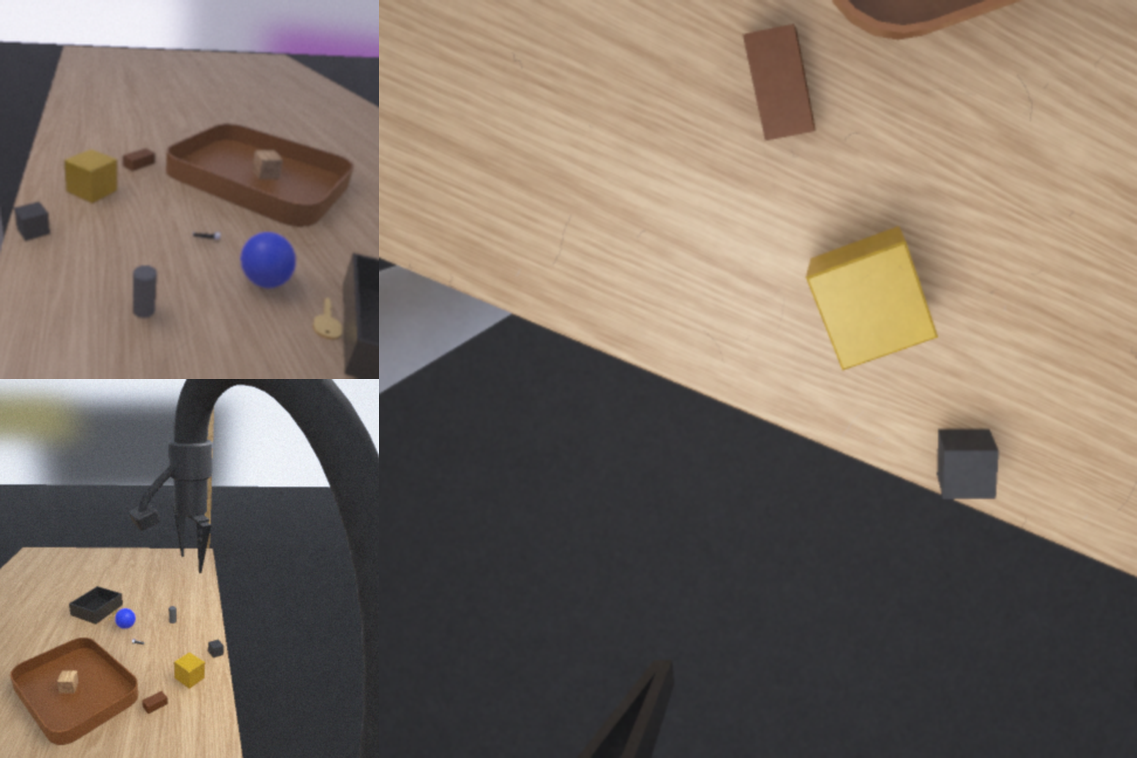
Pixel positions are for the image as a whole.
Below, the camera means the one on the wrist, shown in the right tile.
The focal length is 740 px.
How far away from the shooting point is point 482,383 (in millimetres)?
1141

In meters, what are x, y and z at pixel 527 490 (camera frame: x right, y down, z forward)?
(-0.352, 0.172, 1.195)

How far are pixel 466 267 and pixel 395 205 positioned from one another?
0.147ft

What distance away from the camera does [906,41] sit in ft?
1.151

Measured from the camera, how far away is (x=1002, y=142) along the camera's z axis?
360 millimetres

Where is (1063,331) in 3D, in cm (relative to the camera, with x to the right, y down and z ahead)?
(16.8, -2.6, 38.9)

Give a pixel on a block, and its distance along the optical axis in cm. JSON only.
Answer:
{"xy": [967, 463], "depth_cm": 39.0}

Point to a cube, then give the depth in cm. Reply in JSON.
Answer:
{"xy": [870, 299], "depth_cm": 34.6}

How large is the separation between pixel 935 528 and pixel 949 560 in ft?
0.217

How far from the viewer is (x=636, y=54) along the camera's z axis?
369mm

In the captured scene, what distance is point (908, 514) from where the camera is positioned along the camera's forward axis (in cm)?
113.6

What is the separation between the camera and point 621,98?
377 millimetres

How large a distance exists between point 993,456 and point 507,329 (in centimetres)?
87.1

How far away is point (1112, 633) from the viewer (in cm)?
117.1

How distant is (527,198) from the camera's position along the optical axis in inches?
15.75
